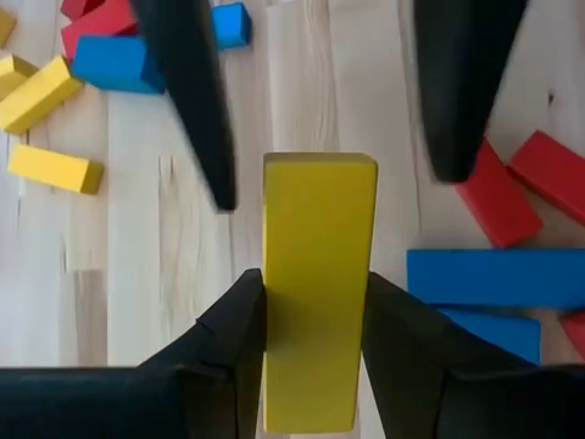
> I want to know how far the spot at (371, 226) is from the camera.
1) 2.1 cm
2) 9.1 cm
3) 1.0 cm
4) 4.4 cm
2
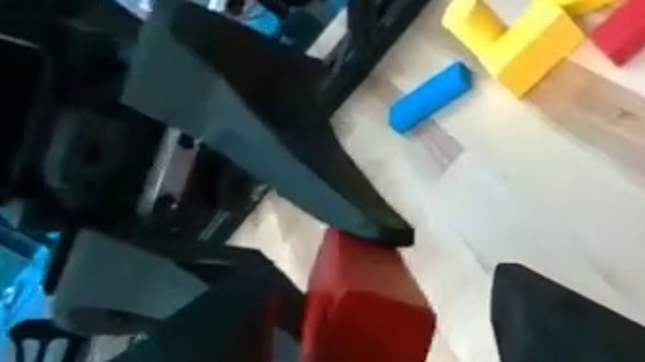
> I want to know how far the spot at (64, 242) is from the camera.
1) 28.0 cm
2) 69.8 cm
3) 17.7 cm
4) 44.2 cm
3
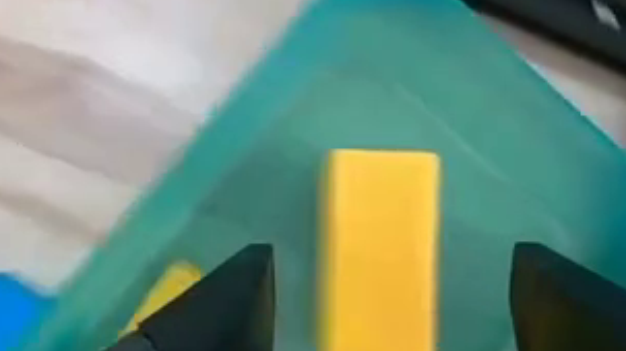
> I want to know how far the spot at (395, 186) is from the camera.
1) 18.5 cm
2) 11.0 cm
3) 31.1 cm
1
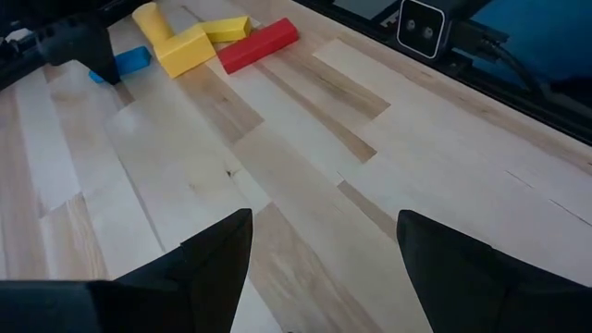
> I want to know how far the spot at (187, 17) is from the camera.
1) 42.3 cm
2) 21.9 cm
1
